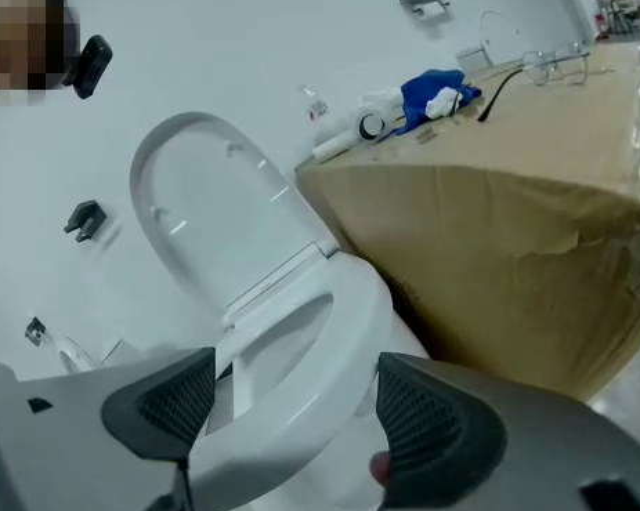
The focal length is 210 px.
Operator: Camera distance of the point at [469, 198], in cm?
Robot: It's roughly 10.0 cm from the lens.
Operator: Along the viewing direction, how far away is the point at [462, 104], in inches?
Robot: Close to 8.8 in.
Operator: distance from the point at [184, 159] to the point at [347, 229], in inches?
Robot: Straight line: 17.2 in.
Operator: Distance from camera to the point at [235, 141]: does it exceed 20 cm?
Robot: Yes.
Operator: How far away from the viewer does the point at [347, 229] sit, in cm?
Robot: 45.4 cm or so.
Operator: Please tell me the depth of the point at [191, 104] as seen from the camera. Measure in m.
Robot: The depth is 0.538 m.
